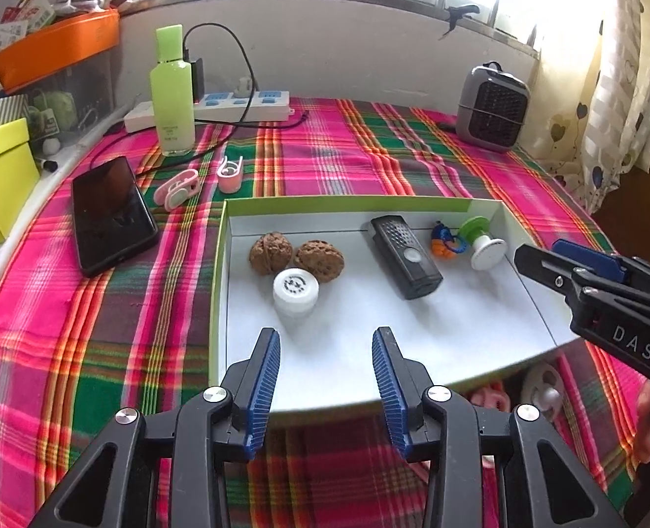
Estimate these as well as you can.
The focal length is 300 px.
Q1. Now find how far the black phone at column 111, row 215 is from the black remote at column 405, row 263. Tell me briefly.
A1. Estimated: 24.4 cm.

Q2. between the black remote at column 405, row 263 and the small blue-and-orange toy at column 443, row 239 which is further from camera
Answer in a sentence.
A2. The small blue-and-orange toy sits farther back.

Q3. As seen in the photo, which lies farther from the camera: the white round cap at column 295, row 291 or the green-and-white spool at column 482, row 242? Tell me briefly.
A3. The green-and-white spool, I'd say.

